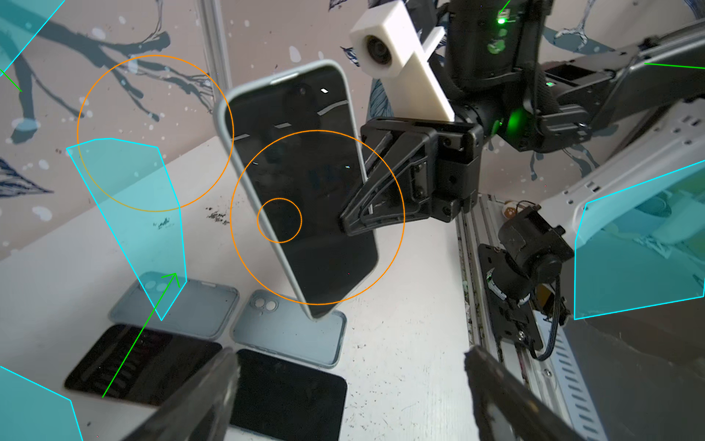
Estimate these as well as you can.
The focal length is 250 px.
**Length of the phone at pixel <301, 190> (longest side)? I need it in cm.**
I'd say 14.7 cm.

